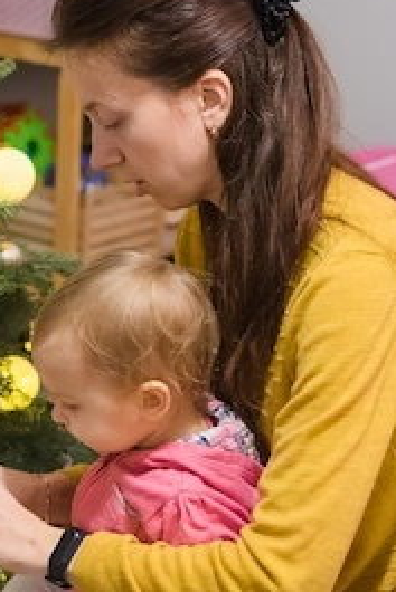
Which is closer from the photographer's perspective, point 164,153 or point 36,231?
point 164,153

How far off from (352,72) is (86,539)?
1521 mm

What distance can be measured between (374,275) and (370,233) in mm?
51

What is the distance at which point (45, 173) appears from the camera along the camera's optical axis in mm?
2621

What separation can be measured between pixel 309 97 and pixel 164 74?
5.2 inches

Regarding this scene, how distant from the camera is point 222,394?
1454 mm

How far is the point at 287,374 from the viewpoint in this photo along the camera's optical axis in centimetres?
140

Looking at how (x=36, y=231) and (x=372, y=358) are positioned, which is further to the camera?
(x=36, y=231)

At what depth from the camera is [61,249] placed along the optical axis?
2.55 m

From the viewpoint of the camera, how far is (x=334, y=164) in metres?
1.42

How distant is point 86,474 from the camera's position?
1.50 m

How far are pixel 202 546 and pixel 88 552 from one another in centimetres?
10

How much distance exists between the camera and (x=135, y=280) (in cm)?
136

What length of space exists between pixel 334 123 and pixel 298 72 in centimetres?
6

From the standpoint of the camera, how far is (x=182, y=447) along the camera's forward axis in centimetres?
140

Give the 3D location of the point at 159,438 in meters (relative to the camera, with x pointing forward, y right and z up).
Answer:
(1.42, -0.03, -0.12)

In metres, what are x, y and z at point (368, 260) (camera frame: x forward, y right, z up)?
(1.35, 0.14, 0.03)

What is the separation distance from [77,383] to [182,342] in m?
0.10

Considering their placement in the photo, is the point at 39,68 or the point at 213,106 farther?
the point at 39,68

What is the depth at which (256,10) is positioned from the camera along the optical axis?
1363 millimetres

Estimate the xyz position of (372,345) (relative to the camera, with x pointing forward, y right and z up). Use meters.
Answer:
(1.32, 0.14, -0.04)
